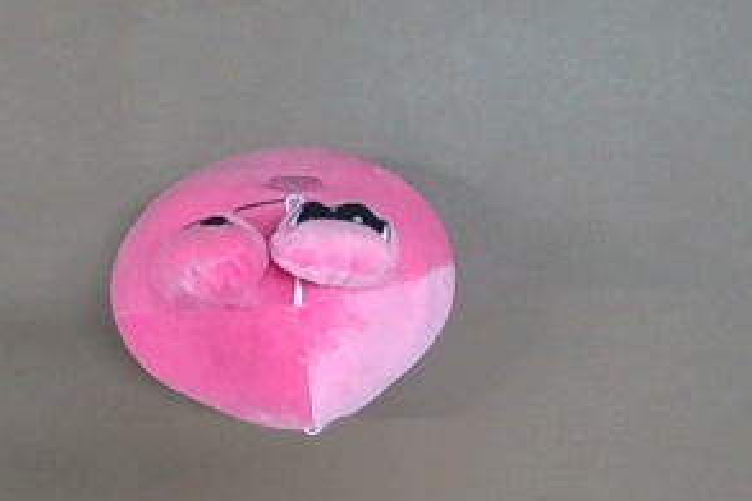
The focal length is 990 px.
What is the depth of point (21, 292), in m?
0.640
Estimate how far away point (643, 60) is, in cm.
59.1
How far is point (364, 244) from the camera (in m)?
0.437
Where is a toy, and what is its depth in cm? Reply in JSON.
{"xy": [287, 302], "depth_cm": 47.0}
